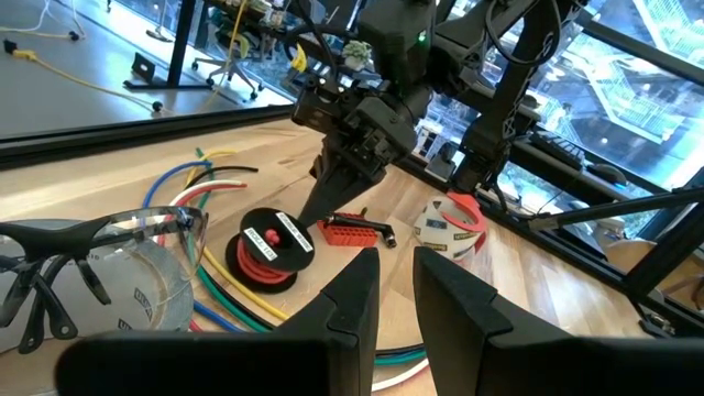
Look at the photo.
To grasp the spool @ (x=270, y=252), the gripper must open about 55 millimeters.
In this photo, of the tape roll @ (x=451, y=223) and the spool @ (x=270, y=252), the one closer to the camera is the spool.
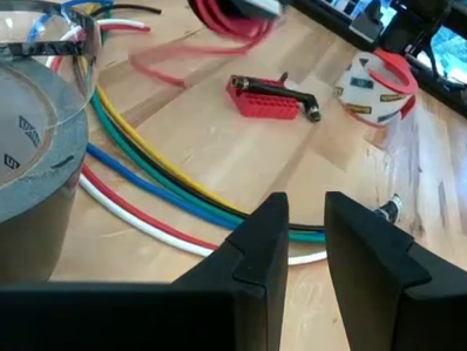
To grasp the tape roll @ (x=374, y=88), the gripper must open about 80 millimeters.
